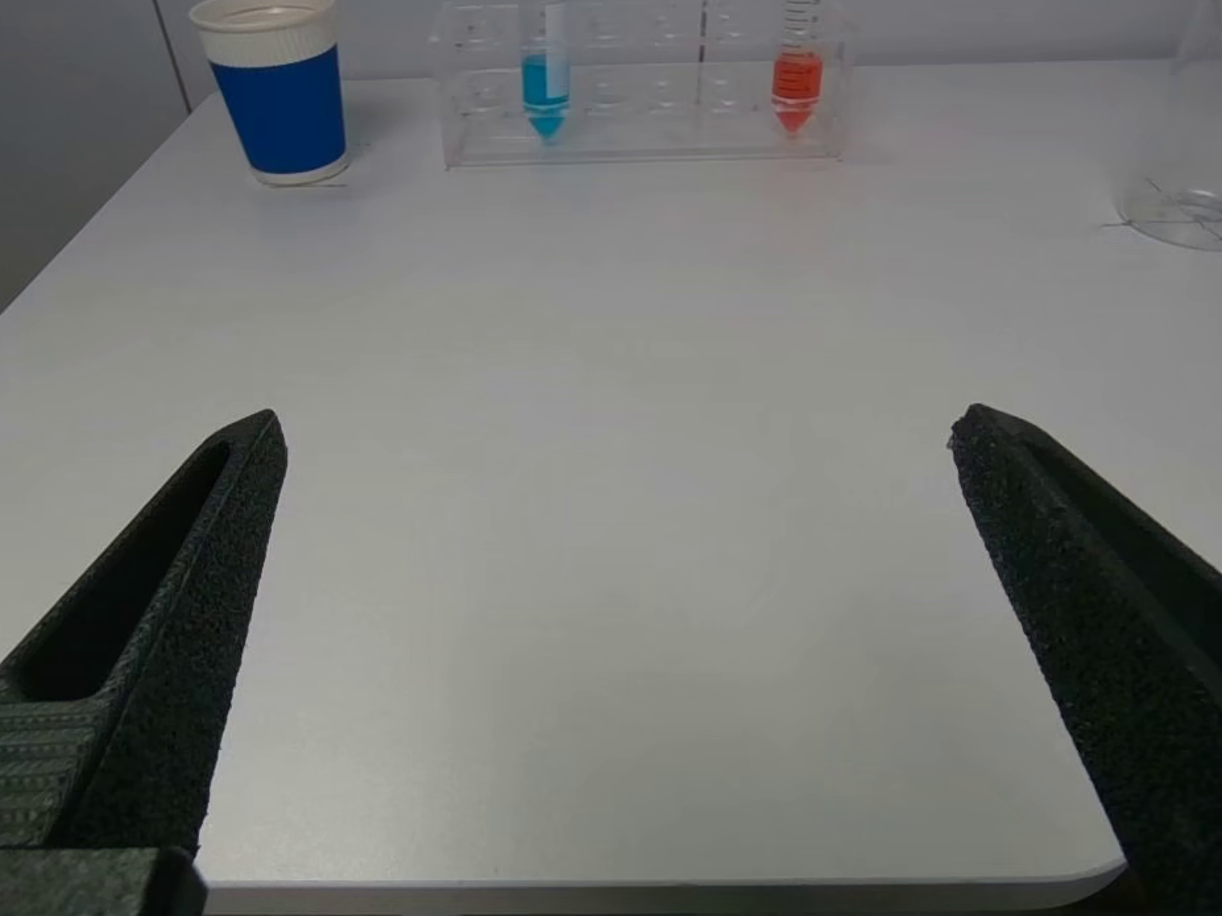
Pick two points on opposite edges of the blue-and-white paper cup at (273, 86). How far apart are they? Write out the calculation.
True size ≈ 6.4 cm
Edges: (221, 91), (339, 81)
Size in the image = √((339 - 221)² + (91 - 81)²) = 118 px
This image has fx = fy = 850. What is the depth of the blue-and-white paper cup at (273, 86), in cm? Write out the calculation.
Depth = focal length × true size / size in the image = 850 × 6.4 / 118 = 46.1 cm
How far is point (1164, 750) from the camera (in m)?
0.077
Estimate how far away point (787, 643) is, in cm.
25.2
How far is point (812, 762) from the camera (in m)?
0.223
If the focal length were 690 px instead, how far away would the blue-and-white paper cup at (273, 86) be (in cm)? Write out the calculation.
Depth = focal length × true size / size in the image = 690 × 6.4 / 118 = 37.4 cm
